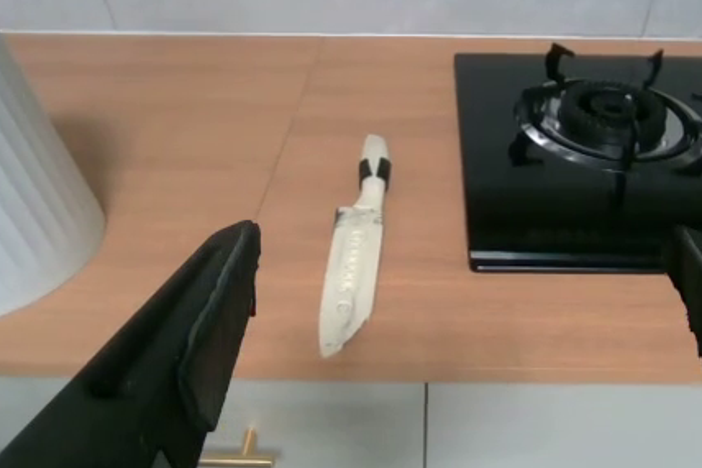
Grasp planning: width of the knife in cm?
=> 4 cm.
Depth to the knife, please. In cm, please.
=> 41 cm.
